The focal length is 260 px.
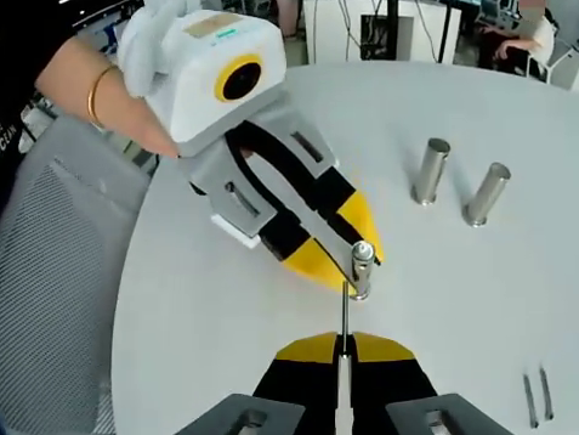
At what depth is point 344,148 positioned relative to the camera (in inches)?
10.94

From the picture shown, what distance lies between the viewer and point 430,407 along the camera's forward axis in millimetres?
44

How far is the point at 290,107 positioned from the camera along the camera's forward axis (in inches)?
6.37

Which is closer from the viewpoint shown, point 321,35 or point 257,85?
point 257,85

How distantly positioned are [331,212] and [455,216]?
13.6 cm

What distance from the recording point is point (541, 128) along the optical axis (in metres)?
0.258

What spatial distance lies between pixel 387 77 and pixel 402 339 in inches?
16.30

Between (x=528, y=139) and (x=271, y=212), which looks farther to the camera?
(x=528, y=139)

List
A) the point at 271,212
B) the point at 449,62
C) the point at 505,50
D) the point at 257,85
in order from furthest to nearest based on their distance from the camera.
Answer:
the point at 449,62, the point at 505,50, the point at 271,212, the point at 257,85

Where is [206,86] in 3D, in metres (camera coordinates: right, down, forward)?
(-0.038, -0.056, 0.098)

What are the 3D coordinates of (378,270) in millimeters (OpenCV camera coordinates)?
(69, 42, 190)

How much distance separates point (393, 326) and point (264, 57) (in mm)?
186

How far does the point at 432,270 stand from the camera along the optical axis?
0.179m

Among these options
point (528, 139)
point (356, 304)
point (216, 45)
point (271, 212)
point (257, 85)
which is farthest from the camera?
point (528, 139)

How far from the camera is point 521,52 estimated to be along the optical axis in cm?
103.2

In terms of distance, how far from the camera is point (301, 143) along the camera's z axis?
0.159 meters

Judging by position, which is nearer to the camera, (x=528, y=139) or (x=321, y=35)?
(x=528, y=139)

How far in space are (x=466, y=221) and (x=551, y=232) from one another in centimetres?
11.5

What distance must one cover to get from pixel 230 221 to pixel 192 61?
0.088 meters

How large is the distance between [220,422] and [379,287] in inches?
6.30

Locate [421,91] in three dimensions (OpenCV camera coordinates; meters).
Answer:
(0.206, -0.207, 0.340)

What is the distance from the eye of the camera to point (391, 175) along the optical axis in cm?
24.4

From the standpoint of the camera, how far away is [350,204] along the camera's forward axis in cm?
15.5
